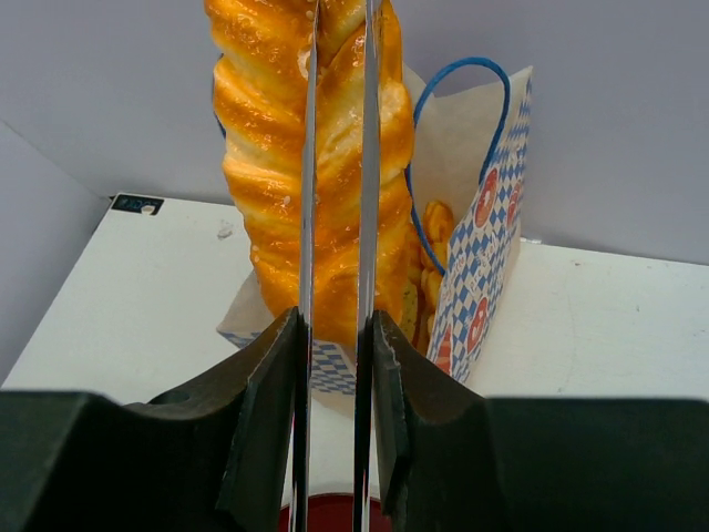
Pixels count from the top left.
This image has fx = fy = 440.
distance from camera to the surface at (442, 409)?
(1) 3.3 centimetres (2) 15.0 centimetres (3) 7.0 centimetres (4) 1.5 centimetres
3
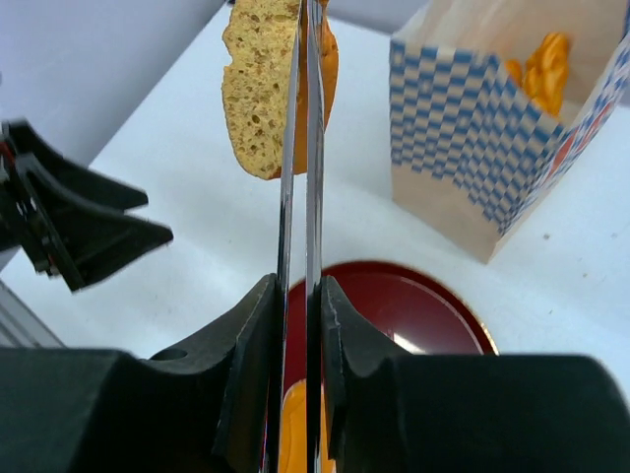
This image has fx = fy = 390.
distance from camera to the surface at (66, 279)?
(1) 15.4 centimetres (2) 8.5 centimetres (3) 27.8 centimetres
3
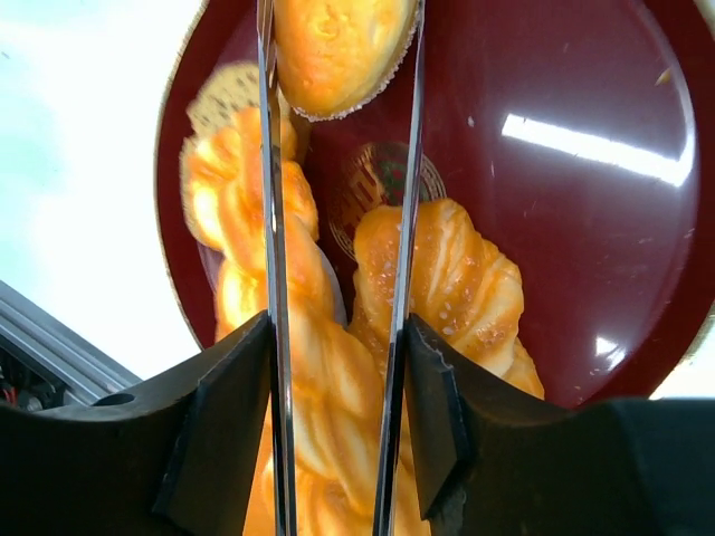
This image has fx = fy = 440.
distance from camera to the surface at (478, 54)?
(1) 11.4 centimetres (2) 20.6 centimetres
2
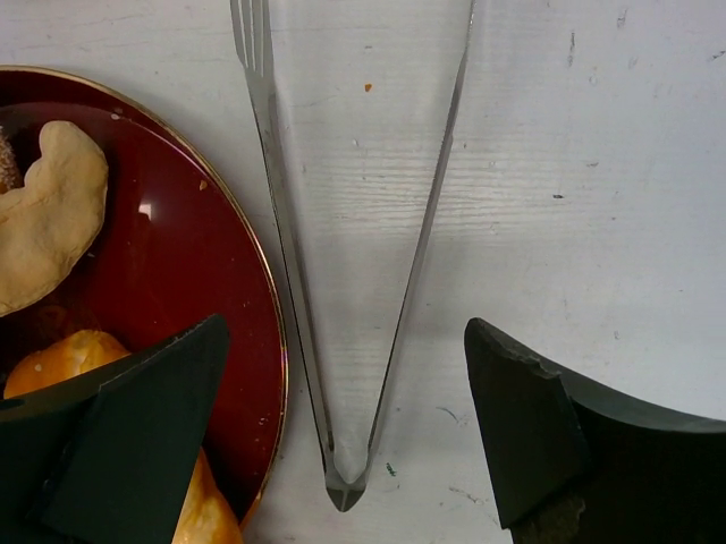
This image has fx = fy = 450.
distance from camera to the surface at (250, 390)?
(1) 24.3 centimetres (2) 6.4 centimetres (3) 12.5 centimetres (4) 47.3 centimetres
1
